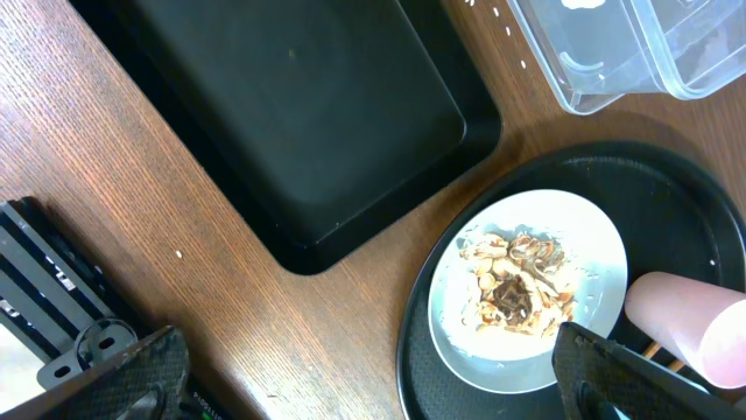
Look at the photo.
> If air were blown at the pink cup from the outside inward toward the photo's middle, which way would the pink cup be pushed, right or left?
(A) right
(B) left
(B) left
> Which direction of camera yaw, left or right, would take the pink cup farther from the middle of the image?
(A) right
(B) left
(B) left
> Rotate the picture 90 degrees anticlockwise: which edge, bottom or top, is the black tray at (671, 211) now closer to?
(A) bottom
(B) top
(B) top
